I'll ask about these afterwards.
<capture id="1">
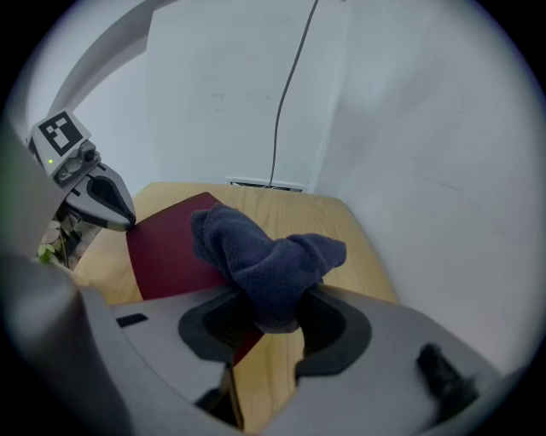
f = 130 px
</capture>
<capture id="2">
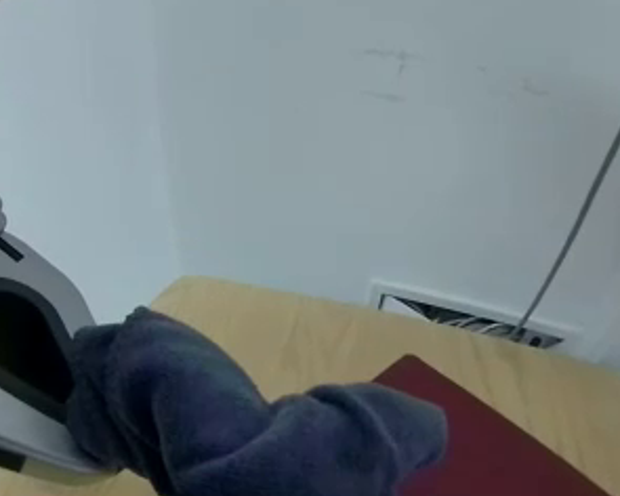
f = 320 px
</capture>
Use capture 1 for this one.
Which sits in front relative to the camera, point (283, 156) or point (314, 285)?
point (314, 285)

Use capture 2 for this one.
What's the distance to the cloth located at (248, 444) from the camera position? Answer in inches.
3

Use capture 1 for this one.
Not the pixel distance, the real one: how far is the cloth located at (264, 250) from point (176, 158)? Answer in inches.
23

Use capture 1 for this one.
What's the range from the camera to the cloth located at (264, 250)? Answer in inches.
4

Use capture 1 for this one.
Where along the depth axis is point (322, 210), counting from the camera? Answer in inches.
12

